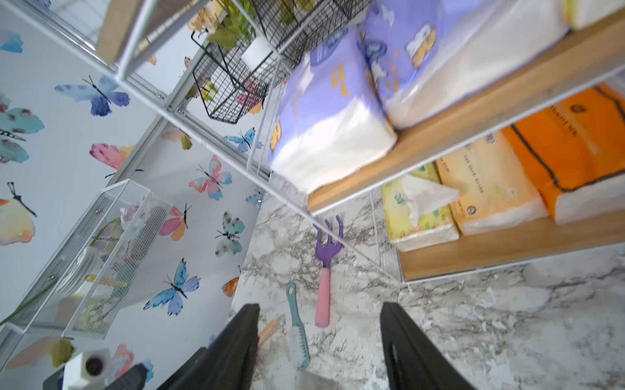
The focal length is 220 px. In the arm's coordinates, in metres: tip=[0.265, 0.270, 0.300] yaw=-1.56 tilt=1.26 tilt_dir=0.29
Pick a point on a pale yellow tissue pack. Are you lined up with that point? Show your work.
Pale yellow tissue pack: pixel (500, 201)
Spot straight below the gripper: (471, 365)
Gap right in the picture ≈ 0.106 m
Gap up in the picture ≈ 0.151 m
Picture right, in the arm's axes = (cos(yaw), sin(yaw)) = (cos(-1.56), sin(-1.56)) = (0.011, -1.000)
Picture up, in the arm's axes = (-sin(yaw), cos(yaw)) = (1.000, 0.011)
Move = gap right · picture right + gap up · picture up = 0.106 · (0.011, -1.000) + 0.151 · (1.000, 0.011) = (0.152, -0.104) m
Target = tip + move = (0.265, 0.270) + (0.152, -0.104) = (0.417, 0.166) m
Length of the move = √(0.152² + (-0.104)²) = 0.184 m
Lined up (within 0.02 m)? 0.184 ≥ 0.02, so no
